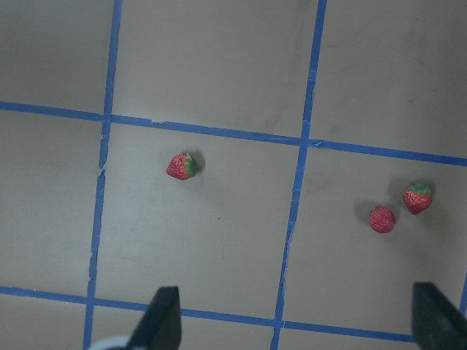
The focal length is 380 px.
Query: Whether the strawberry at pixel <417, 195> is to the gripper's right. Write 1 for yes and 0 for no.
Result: 1
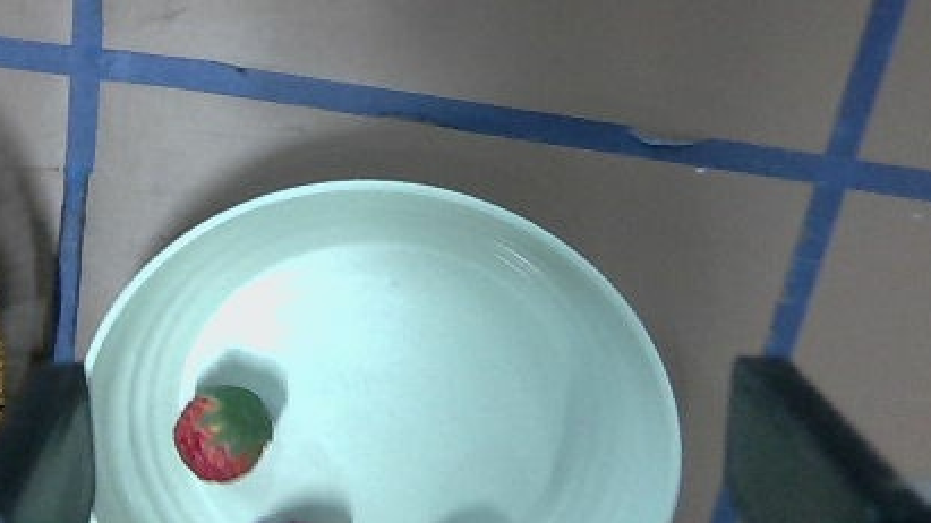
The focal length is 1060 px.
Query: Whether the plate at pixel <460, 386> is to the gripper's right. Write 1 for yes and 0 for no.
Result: 1
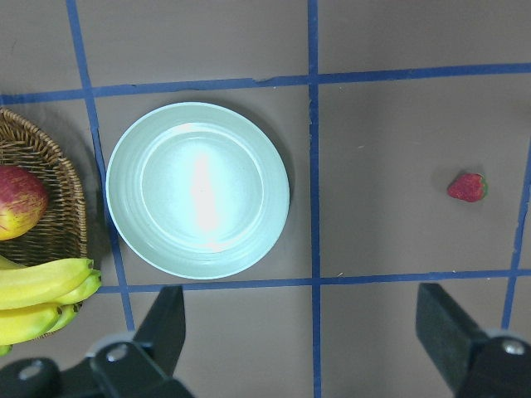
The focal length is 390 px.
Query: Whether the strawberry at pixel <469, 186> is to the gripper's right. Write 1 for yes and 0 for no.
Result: 1
